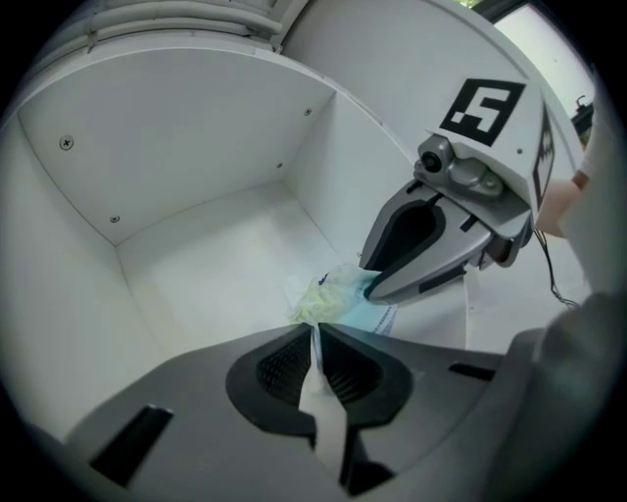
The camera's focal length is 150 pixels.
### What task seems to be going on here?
Handling a plastic packet with two grippers

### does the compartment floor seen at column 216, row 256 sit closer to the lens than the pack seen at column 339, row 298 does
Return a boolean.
False

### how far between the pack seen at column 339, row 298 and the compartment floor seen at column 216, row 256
Approx. 0.217 m

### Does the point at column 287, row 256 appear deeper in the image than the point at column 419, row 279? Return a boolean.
True

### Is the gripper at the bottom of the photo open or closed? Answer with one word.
Closed

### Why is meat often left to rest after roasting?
Resting lets the juices settle back into the meat so it stays moist when cut.

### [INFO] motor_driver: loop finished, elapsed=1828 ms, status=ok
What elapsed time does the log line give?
1828 ms

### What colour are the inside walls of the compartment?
The inside walls of the compartment are white.

